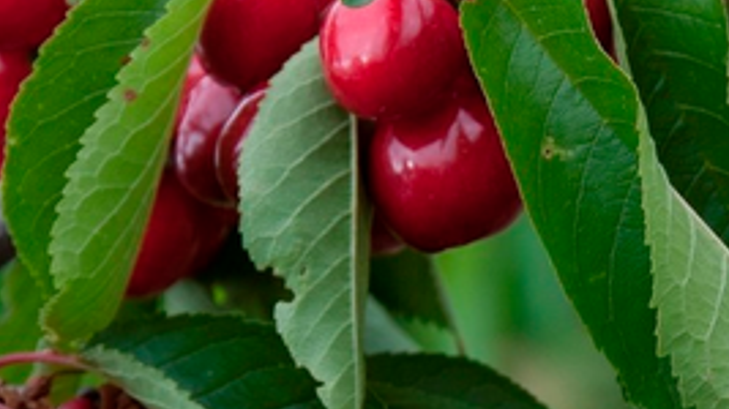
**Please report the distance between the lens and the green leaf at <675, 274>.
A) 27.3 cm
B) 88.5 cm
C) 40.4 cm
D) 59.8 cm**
C

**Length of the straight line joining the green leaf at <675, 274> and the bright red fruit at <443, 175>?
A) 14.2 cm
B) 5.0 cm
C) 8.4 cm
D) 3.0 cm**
B

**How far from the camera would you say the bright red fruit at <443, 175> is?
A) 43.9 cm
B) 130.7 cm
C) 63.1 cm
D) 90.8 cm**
A

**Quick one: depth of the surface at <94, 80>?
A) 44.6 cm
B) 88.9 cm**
A

